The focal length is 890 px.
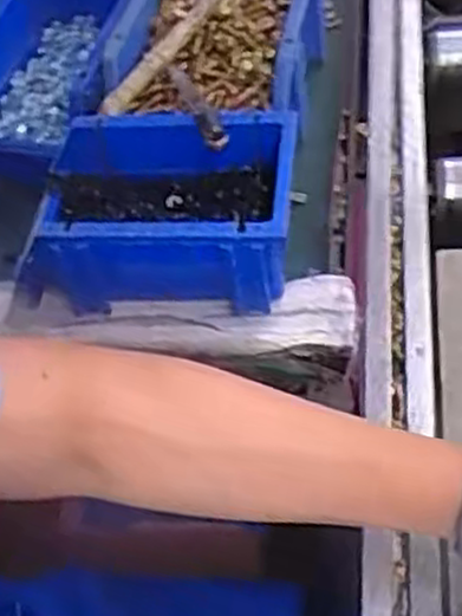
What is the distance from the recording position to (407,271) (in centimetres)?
56.6

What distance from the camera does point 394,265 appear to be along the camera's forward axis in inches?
22.67

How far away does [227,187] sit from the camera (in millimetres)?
545

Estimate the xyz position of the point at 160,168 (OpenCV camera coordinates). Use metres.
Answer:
(-0.044, -0.087, 0.555)

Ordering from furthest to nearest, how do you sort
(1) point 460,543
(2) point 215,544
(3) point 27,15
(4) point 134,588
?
(2) point 215,544, (3) point 27,15, (4) point 134,588, (1) point 460,543

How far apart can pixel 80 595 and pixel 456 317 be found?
0.942 feet

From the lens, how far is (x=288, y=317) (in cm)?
51.6

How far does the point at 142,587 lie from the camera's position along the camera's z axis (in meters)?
0.59

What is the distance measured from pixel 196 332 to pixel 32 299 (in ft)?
0.37

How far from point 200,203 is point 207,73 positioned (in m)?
0.10

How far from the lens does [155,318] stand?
530 mm

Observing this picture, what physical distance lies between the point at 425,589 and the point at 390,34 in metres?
0.46

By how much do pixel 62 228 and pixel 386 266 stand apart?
21.3cm

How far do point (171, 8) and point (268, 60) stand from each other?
0.10 metres

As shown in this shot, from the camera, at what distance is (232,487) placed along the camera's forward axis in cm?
41.3

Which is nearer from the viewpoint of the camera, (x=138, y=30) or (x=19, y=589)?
(x=19, y=589)

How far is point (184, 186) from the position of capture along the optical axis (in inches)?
21.83

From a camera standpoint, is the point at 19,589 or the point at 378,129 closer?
the point at 19,589

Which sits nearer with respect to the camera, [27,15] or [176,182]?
[176,182]

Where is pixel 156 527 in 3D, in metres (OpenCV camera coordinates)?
(-0.067, 0.199, 0.814)

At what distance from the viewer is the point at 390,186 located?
61.4 centimetres

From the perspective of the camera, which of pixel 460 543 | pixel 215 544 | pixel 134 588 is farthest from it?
pixel 215 544

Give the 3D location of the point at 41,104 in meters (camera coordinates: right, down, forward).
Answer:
(-0.133, -0.144, 0.635)
